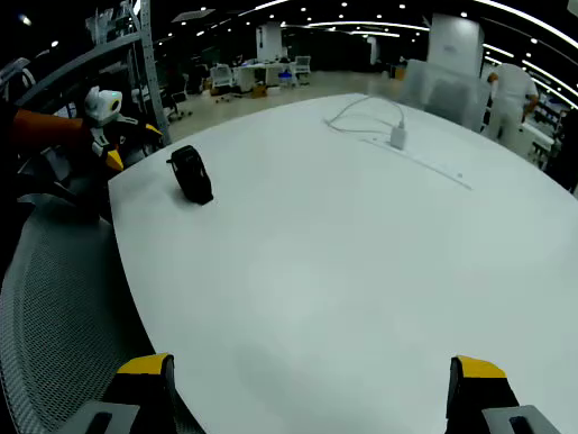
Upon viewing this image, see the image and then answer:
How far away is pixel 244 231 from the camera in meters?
0.33

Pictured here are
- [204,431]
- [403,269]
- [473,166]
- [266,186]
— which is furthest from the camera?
[473,166]

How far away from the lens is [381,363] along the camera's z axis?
0.582ft

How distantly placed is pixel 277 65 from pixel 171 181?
4.57m

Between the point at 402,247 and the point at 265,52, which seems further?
the point at 265,52

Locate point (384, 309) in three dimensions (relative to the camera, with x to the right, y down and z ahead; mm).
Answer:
(99, 96, 221)

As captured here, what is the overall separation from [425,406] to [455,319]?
4.14 inches

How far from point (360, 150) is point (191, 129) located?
2911 mm

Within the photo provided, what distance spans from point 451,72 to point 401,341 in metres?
1.20

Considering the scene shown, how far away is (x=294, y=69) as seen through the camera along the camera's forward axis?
4207 mm

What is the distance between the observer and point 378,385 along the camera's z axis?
0.16 m

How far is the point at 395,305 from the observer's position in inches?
8.78

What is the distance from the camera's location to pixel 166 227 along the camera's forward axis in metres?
0.35

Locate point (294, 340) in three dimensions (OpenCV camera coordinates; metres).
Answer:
(0.004, 0.117, 0.205)

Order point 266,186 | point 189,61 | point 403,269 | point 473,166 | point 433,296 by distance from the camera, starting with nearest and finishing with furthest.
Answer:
1. point 433,296
2. point 403,269
3. point 266,186
4. point 473,166
5. point 189,61

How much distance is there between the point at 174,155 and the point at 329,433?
0.44 m

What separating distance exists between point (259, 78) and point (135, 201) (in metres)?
4.48

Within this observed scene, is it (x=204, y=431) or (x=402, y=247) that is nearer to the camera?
(x=204, y=431)

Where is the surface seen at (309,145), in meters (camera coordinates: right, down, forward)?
(0.044, -0.167, 0.537)

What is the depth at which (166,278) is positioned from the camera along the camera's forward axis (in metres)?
0.27

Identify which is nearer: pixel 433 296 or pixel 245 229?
pixel 433 296

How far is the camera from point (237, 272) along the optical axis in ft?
0.90

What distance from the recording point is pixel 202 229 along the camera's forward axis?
336mm
